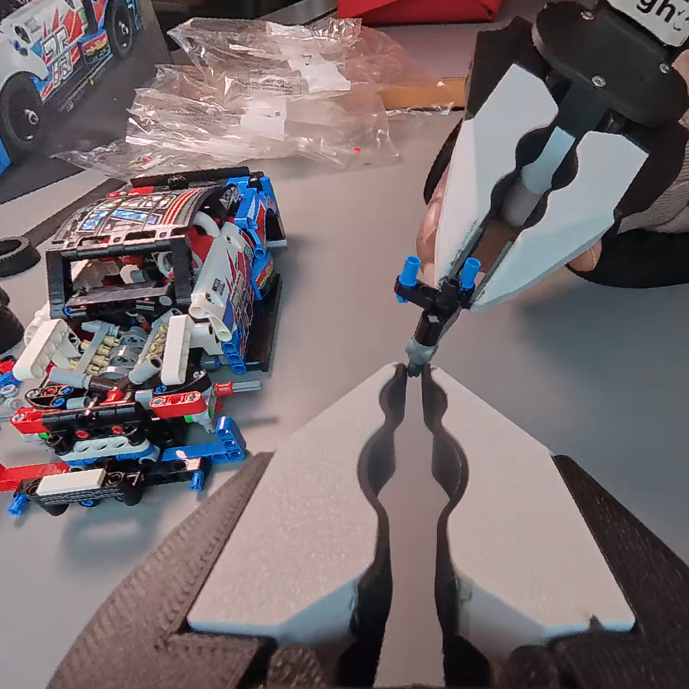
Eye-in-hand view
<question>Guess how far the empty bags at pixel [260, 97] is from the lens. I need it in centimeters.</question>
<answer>53.1 cm, roughly.</answer>
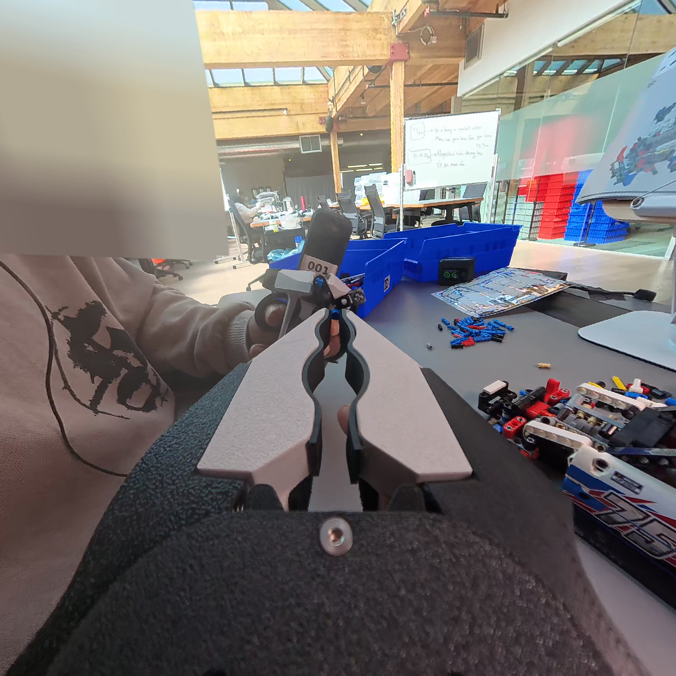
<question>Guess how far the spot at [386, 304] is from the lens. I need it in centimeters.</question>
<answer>58.6 cm, roughly.</answer>
